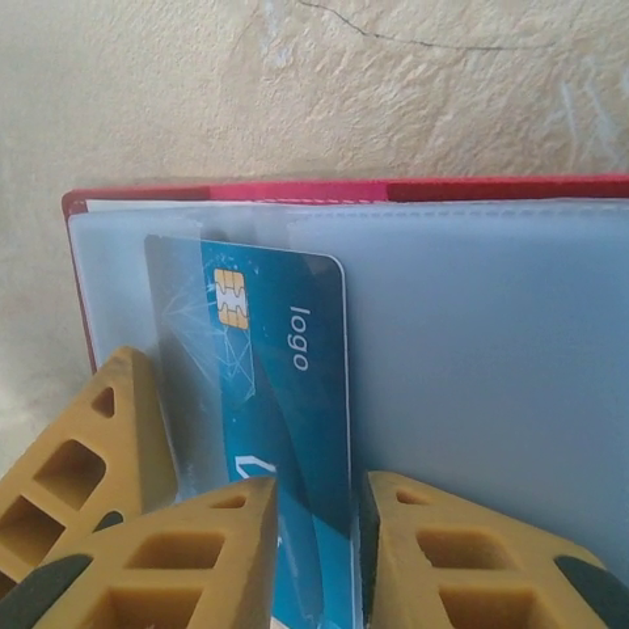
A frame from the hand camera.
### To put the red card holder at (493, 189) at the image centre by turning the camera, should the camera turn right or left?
right

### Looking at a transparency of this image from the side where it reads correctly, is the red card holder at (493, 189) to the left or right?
right

